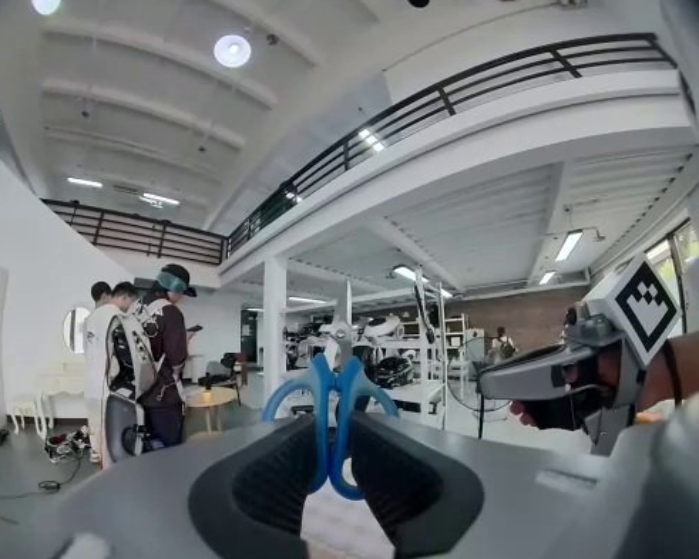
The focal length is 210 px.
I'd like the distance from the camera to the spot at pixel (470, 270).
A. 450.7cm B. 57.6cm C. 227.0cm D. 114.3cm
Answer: A.
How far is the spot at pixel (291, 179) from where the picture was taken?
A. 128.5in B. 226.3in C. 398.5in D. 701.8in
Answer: A.
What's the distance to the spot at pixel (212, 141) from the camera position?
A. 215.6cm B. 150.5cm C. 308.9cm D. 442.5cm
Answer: D.
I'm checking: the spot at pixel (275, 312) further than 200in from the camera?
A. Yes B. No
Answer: B.
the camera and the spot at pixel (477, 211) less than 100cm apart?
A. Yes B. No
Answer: B.
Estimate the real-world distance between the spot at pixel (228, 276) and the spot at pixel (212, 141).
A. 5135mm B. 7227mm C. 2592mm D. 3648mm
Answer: D.
